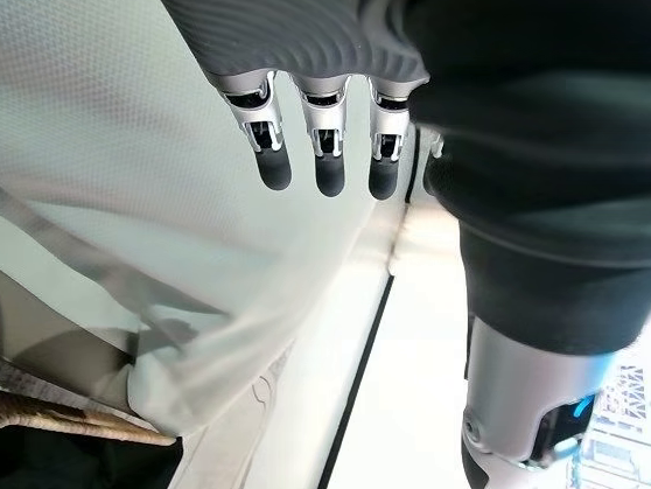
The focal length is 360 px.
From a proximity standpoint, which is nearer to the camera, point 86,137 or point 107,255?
point 86,137

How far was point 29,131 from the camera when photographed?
0.23m

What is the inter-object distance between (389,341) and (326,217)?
6.505 feet

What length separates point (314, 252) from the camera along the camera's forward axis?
40.5cm

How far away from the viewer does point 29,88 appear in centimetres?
20.4

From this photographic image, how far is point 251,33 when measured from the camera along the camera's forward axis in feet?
0.25

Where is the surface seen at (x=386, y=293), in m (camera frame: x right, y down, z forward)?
(0.419, 0.331, 2.424)

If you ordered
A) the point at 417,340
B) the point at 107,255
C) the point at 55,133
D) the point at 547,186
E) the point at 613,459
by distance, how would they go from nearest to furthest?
the point at 547,186 < the point at 55,133 < the point at 107,255 < the point at 613,459 < the point at 417,340

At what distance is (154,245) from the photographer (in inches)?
11.97

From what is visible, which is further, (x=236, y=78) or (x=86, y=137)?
(x=86, y=137)

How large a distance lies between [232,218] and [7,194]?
15.2 centimetres

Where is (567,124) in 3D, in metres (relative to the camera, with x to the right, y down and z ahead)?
(0.034, -0.017, 0.050)

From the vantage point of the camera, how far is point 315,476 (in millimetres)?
1762

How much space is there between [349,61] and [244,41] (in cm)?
2.2

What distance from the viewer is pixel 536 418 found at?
106 mm

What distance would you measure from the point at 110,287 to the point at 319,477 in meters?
1.85

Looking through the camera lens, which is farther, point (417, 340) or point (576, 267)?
point (417, 340)

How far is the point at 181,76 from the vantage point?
8.74 inches

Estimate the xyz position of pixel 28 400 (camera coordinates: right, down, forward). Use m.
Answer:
(-0.275, 0.146, 0.349)

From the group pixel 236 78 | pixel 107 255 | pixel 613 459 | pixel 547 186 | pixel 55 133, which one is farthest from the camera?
pixel 613 459

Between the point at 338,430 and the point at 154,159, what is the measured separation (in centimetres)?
204.6

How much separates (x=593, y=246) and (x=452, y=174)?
2.8 centimetres

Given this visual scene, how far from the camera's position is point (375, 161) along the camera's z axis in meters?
0.15
